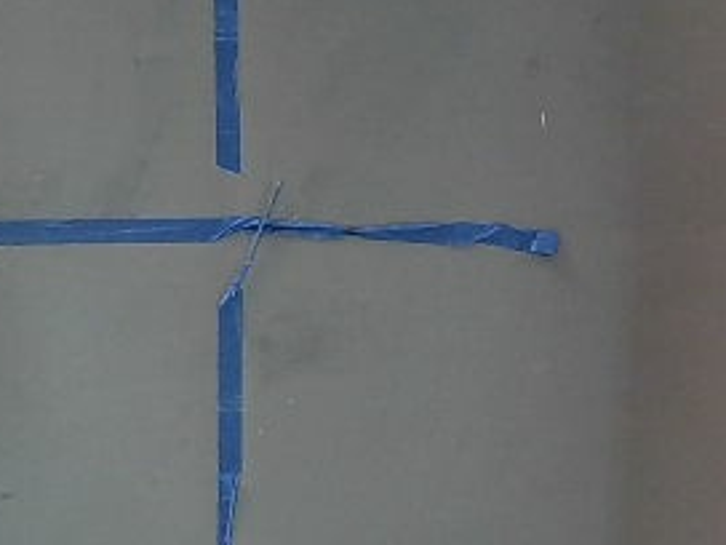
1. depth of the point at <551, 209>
The camera is 0.52 m from the point at <551, 209>.
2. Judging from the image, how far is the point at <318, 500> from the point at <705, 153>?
It comes to 0.21 m.
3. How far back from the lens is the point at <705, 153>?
I'd estimate 0.53 m.
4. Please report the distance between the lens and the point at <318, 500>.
Roughly 0.51 m.
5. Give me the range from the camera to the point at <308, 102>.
I'd estimate 0.50 m.
